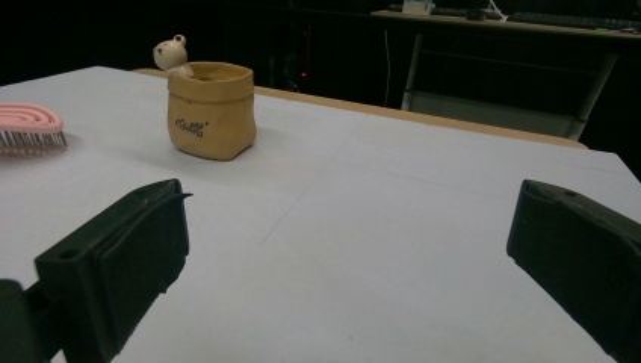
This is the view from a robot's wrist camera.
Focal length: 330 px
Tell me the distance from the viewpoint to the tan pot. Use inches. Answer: About 11.4 inches.
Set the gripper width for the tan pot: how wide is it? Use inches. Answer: About 3.1 inches.
